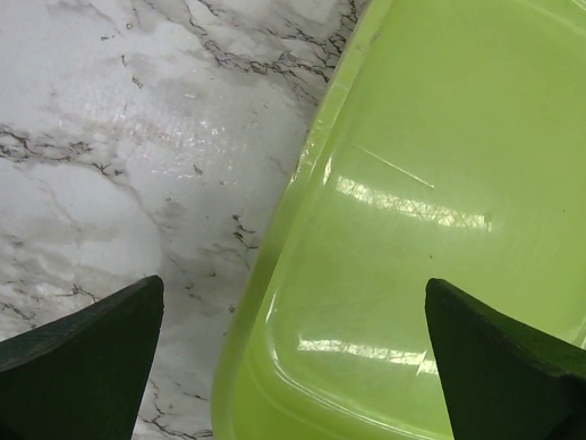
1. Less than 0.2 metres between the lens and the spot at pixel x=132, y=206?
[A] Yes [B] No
B
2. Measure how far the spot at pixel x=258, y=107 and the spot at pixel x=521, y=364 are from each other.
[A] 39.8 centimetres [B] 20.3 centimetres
B
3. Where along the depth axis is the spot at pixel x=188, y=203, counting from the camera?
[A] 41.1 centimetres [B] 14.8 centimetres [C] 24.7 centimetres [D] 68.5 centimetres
C
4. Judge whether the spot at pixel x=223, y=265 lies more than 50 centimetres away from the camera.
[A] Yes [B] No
B
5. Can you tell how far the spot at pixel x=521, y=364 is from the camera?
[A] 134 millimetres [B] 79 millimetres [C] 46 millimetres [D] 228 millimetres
B
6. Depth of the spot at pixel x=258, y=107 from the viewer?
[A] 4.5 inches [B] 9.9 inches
B
